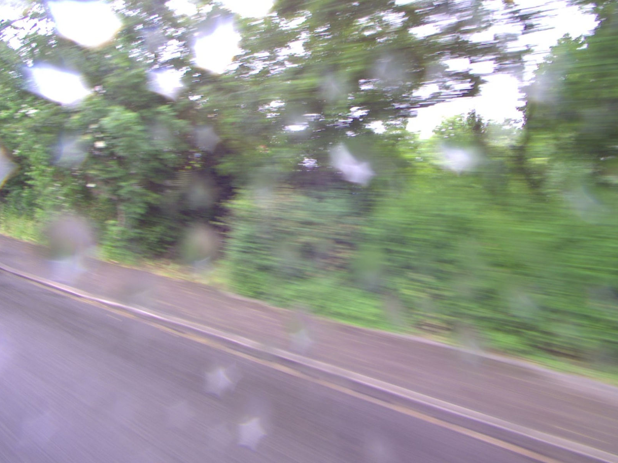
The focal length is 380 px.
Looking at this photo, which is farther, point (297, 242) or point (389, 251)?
point (297, 242)

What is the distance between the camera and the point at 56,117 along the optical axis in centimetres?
1058

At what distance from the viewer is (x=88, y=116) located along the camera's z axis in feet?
32.9

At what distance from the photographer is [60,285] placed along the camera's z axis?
7349 millimetres

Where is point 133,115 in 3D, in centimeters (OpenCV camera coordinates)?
(-436, -279, 983)

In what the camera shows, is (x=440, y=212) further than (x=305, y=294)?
No

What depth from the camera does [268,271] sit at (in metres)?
7.28

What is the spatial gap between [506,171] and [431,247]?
2823 millimetres

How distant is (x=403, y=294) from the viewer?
6.00 metres

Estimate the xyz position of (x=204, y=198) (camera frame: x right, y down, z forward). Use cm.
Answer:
(-377, -114, 1401)

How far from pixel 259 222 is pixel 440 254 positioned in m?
3.43

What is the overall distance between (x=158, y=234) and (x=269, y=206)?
5.78m

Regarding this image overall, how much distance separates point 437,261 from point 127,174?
917 cm

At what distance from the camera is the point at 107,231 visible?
11.1m

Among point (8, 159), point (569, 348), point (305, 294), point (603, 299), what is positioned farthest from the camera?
point (8, 159)

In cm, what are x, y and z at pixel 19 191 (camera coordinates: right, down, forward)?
(-1199, -160, 1654)

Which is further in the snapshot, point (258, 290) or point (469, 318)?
point (258, 290)

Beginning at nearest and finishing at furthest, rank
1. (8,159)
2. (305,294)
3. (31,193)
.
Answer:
1. (305,294)
2. (31,193)
3. (8,159)

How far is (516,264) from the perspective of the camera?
5131 millimetres

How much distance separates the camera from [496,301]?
5265 mm

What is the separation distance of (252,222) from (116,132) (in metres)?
5.51

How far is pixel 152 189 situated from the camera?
1195 centimetres

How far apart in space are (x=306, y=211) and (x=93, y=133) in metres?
6.99
